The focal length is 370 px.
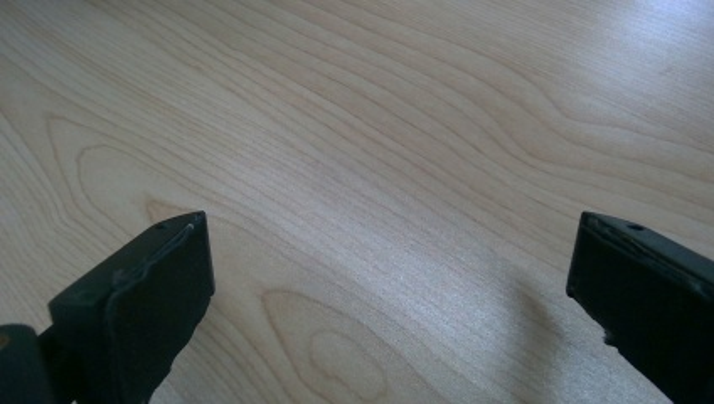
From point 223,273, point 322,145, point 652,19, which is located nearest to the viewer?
point 223,273

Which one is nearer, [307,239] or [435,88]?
[307,239]

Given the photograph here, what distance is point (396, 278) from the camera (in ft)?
0.374

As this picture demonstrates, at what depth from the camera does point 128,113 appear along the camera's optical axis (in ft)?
0.505

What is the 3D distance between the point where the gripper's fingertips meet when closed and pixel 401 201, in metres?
0.017

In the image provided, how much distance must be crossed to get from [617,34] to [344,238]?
15.3cm

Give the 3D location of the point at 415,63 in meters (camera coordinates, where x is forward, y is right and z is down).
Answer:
(0.159, 0.026, -0.060)

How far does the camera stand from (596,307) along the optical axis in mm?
73

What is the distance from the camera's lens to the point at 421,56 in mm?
161

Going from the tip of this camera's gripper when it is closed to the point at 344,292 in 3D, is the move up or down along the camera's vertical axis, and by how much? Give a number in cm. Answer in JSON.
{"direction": "down", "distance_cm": 2.1}

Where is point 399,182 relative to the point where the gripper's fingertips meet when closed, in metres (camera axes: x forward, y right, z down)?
(0.018, 0.007, -0.013)

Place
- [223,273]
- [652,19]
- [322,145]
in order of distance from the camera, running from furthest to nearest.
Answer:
[652,19] > [322,145] > [223,273]

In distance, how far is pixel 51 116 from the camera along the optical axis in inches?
6.11

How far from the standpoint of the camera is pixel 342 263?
117 mm

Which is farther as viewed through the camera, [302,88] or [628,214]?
[302,88]

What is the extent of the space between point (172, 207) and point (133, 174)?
24mm

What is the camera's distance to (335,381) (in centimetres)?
10.1

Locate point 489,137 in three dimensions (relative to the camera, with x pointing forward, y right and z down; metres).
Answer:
(0.138, 0.050, -0.024)

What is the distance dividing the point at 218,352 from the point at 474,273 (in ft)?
0.263

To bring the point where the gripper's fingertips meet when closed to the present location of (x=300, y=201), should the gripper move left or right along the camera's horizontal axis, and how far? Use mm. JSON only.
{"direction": "left", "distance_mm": 28}

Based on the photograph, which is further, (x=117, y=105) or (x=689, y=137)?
(x=117, y=105)

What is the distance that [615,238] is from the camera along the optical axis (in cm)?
6.8

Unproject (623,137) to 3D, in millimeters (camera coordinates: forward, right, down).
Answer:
(135, 99, -24)

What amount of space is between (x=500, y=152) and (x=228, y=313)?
0.109m

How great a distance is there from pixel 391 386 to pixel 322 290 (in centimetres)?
3.3

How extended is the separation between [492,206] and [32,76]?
0.210 metres

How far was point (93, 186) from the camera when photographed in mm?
137
